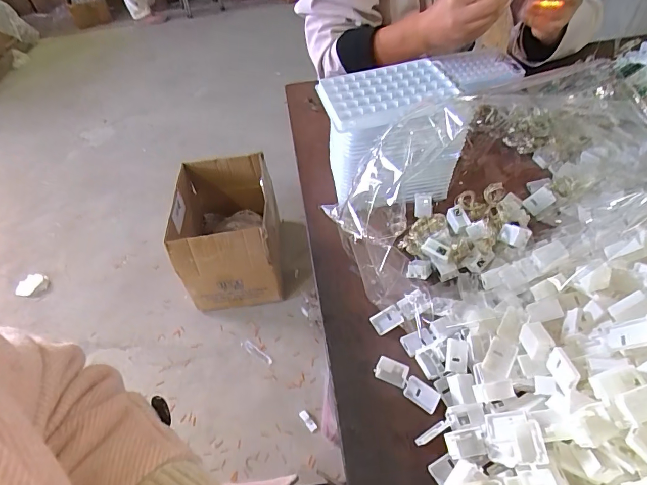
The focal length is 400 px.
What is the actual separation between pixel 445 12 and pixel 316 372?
88.1 centimetres

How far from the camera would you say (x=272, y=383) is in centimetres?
108.1

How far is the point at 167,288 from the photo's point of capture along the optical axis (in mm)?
1319

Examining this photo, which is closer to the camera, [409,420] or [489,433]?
[489,433]

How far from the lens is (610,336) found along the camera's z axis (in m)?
0.271

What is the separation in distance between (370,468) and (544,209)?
304 mm

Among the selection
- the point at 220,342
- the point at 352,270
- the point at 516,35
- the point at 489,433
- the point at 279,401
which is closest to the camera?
the point at 489,433

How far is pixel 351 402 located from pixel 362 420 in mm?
17

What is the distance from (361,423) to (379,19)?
0.642 m

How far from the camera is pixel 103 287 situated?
4.694ft

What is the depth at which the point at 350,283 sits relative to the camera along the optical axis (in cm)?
41.1

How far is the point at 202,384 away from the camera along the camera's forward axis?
1.085m

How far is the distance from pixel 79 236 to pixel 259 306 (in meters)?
0.874

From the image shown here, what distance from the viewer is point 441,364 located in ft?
1.115

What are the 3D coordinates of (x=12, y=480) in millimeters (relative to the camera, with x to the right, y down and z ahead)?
(-135, 104, 175)

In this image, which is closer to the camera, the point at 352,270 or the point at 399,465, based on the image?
the point at 399,465

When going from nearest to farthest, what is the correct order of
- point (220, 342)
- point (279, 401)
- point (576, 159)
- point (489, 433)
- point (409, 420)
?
point (489, 433)
point (409, 420)
point (576, 159)
point (279, 401)
point (220, 342)

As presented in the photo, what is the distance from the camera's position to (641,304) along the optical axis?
27.6 cm

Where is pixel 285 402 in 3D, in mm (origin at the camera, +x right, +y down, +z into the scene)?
(-99, 417, 1048)

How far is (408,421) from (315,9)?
0.633 meters

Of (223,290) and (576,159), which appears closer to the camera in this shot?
(576,159)

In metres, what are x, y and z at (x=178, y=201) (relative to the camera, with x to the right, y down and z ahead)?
(-0.434, -0.122, 1.206)

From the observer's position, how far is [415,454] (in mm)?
299
